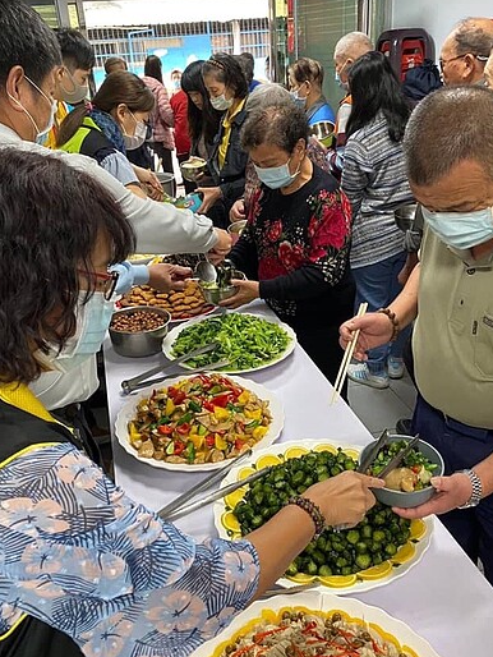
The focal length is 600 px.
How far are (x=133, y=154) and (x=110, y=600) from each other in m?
5.40

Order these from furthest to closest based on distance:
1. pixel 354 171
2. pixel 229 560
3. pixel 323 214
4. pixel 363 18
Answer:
1. pixel 363 18
2. pixel 354 171
3. pixel 323 214
4. pixel 229 560

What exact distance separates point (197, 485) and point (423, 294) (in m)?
0.79

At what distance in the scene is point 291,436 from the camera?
5.59ft

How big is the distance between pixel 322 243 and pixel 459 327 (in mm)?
853

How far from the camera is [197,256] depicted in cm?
262

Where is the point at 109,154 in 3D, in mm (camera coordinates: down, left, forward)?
(-831, 655, 2851)

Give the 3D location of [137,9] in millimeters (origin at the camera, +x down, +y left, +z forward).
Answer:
(-3939, 1350, 7411)

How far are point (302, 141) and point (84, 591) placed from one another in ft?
6.18

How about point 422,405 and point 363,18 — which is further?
point 363,18

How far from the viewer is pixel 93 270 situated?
92 centimetres

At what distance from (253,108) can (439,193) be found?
119 cm

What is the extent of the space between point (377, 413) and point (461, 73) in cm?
190

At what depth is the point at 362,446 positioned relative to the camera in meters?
1.58

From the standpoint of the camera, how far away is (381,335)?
1.85 meters

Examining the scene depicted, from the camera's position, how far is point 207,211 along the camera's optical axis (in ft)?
12.8

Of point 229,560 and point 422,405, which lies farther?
point 422,405

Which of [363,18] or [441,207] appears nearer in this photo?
[441,207]

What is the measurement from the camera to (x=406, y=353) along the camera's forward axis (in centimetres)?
283

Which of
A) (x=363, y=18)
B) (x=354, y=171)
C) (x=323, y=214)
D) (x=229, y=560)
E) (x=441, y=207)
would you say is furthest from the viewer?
(x=363, y=18)

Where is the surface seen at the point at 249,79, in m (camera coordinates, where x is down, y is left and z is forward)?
(-1.91, -0.02, 4.60)

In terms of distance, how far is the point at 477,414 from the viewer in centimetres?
150

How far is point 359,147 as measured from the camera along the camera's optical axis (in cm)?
332
